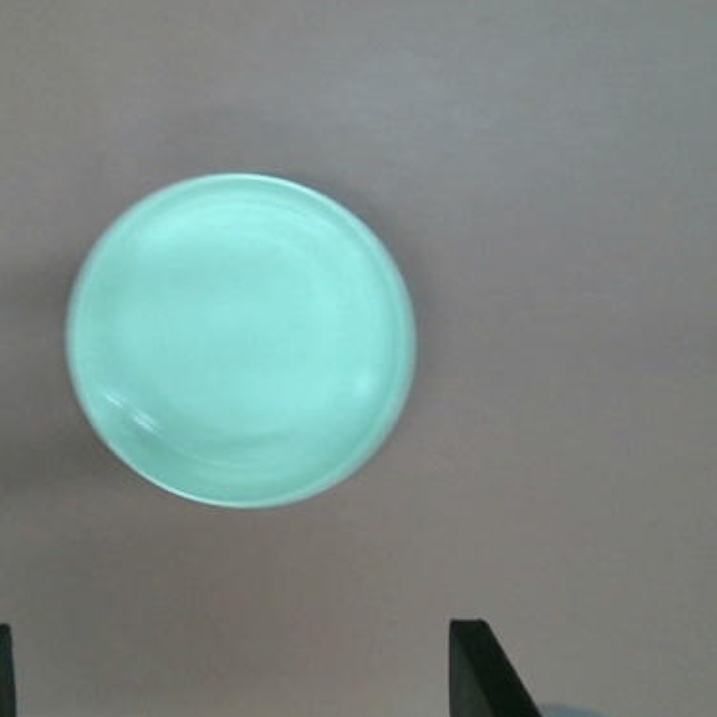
How far forward along the approach axis does the mint green plate at (241, 341) sit relative to the gripper's fingertips in millimetres? Use a full sentence.

Measured along the approach axis, the fingertips are short of the mint green plate at (241, 341) by 296 millimeters.

